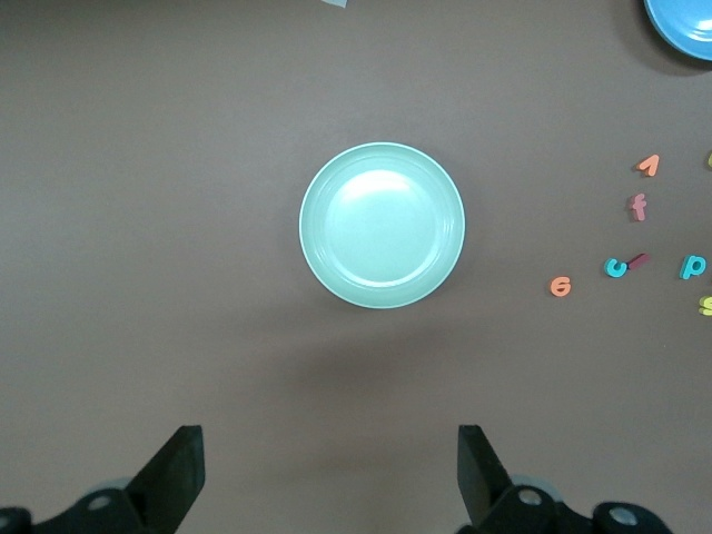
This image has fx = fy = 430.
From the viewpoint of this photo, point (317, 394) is 567 mm away.
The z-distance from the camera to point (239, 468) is 582 mm.
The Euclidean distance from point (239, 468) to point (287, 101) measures 482 mm.
